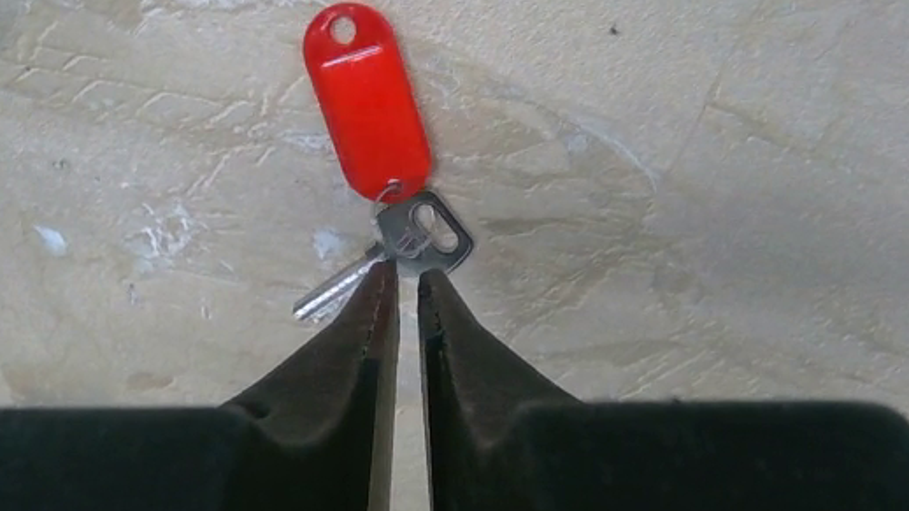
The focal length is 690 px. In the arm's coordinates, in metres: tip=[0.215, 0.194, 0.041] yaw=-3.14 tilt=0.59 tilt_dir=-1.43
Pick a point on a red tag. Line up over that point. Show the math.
Red tag: pixel (351, 53)
Going straight down, the gripper lands at: (413, 241)
Gap right in the image: about -0.014 m
Gap up in the image: about 0.048 m
Image right, in the arm's axes = (cos(yaw), sin(yaw)) = (cos(-3.14), sin(-3.14)) = (-1.000, -0.002)
Image up, in the arm's axes = (-sin(yaw), cos(yaw)) = (0.002, -1.000)
Move = gap right * image right + gap up * image up = -0.014 * (-1.000, -0.002) + 0.048 * (0.002, -1.000) = (0.014, -0.048) m
New position = tip + move = (0.215, 0.194) + (0.014, -0.048) = (0.229, 0.146) m
Length of the move = sqrt(0.014^2 + (-0.048)^2) = 0.050 m
Lined up before the move (within 0.02 m)? 0.050 >= 0.02, so no
